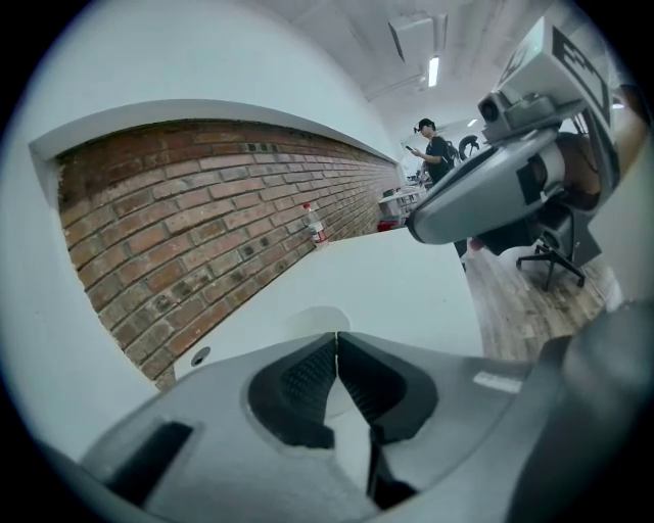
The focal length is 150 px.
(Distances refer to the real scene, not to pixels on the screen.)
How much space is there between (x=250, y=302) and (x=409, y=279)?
46.3 cm

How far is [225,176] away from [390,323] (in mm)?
655

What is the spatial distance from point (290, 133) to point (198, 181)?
0.61 metres

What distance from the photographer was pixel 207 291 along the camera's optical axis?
388mm

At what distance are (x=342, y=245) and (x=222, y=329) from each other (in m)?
0.53

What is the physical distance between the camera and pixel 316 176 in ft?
2.82

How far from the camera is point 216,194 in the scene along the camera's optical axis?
42.6 cm

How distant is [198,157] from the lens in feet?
1.21

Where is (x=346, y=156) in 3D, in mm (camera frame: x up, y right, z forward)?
(949, 163, 1247)

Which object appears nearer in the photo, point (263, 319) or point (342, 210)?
point (263, 319)

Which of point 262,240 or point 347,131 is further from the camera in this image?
point 347,131

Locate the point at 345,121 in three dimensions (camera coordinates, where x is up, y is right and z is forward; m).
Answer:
(1.167, 0.140, 1.023)

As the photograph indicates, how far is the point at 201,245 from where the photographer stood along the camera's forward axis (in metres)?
0.39

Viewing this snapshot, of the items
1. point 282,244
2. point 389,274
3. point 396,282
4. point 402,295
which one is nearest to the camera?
point 402,295

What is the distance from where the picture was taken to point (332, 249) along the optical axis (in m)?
0.65

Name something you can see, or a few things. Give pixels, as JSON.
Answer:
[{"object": "person", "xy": [438, 154]}]

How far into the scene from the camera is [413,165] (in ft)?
10.67

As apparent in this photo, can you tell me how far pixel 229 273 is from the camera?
450 millimetres
